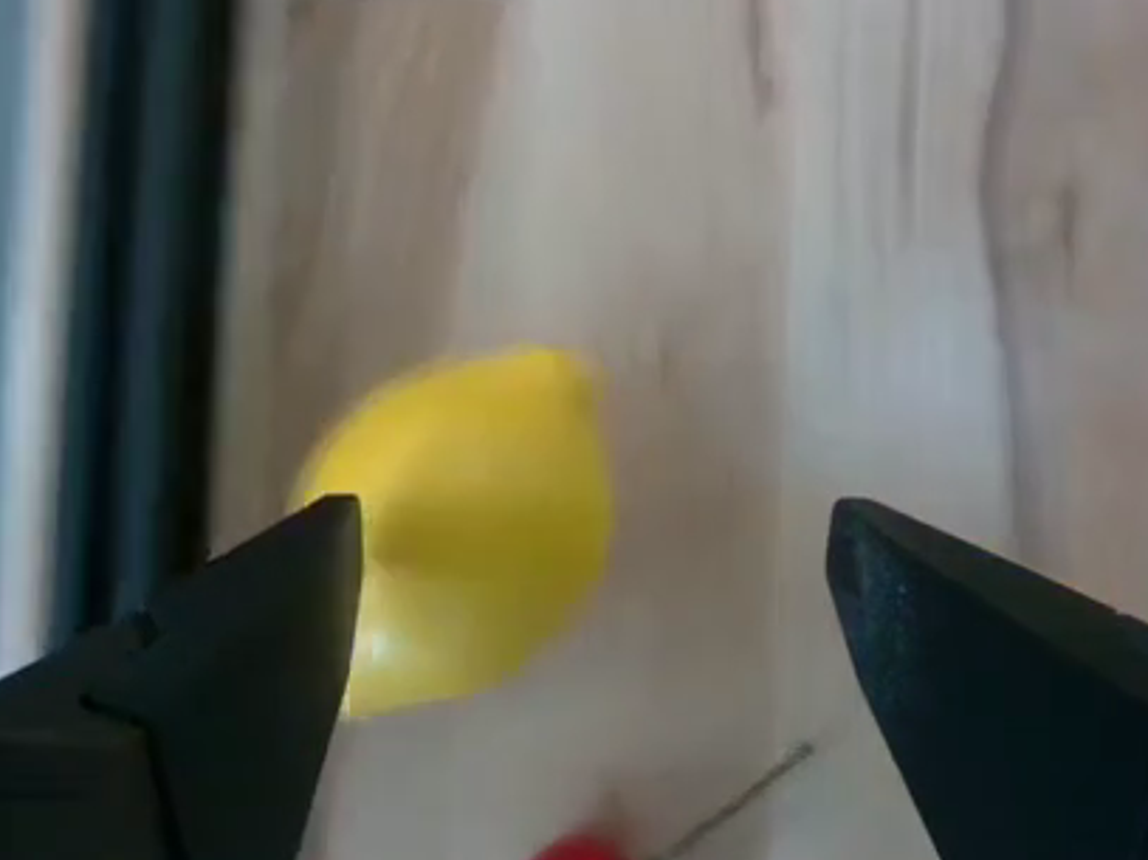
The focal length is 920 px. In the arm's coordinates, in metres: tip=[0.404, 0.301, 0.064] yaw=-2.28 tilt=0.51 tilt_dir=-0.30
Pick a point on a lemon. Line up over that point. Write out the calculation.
Lemon: at (455, 528)
Spot straight below the gripper: (634, 521)
Offset right in the picture ≈ -0.023 m
Offset up in the picture ≈ 0.000 m
Picture right, in the arm's axes = (cos(yaw), sin(yaw)) = (cos(-2.28), sin(-2.28)) = (-0.651, -0.759)
Picture up, in the arm's axes = (-sin(yaw), cos(yaw)) = (0.759, -0.651)
Move = offset right × picture right + offset up × picture up = -0.023 × (-0.651, -0.759) + 0.000 × (0.759, -0.651) = (0.015, 0.017) m
New position = tip + move = (0.404, 0.301) + (0.015, 0.017) = (0.419, 0.318) m
Distance to move = √(0.015² + 0.017²) = 0.023 m
Lined up already (within 0.02 m)? 0.023 ≥ 0.02, so no
